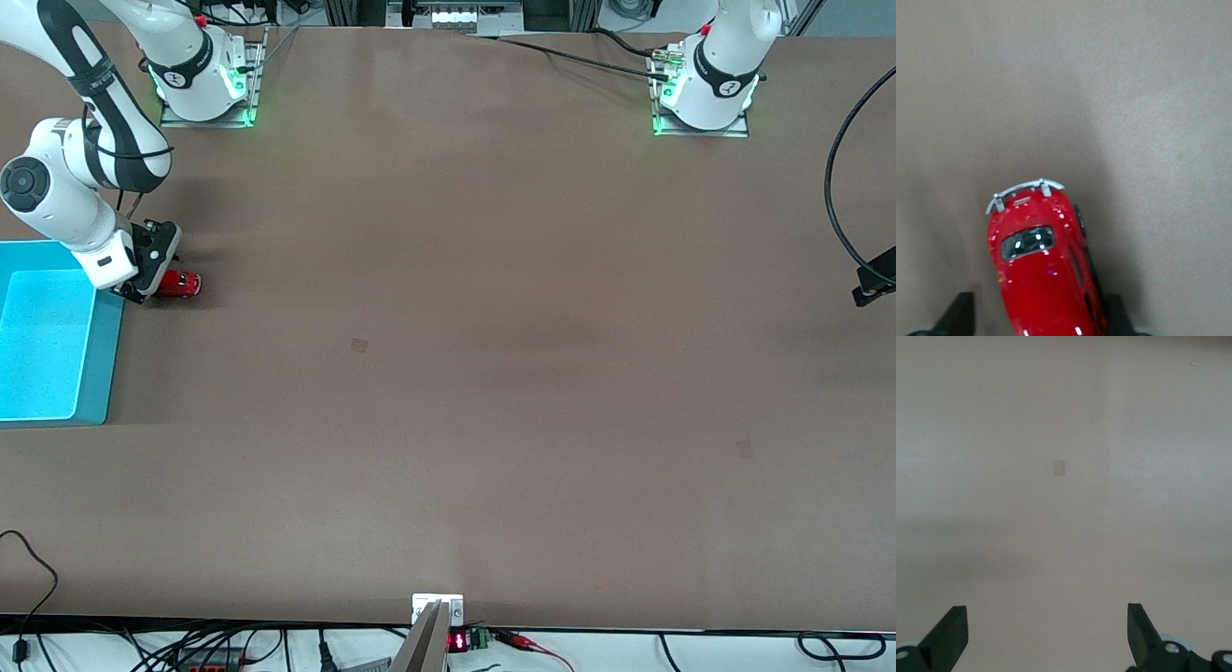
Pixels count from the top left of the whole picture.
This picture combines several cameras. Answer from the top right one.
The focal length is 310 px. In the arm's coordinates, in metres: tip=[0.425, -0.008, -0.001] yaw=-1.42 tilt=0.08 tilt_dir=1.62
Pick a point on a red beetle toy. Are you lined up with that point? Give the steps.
Red beetle toy: at (1044, 283)
Spot straight below the gripper: (1042, 308)
Error right in the image ≈ 0.006 m
Error up in the image ≈ 0.026 m
Image right, in the arm's axes = (cos(yaw), sin(yaw)) = (cos(-1.42), sin(-1.42)) = (0.150, -0.989)
Image up, in the arm's axes = (-sin(yaw), cos(yaw)) = (0.989, 0.150)
Move = error right · image right + error up · image up = 0.006 · (0.150, -0.989) + 0.026 · (0.989, 0.150) = (0.027, -0.002) m
Goal = tip + move = (0.425, -0.008) + (0.027, -0.002) = (0.452, -0.010) m
Length of the move = √(0.027² + (-0.002)²) = 0.027 m
Lined up (within 0.02 m)? 0.027 ≥ 0.02, so no
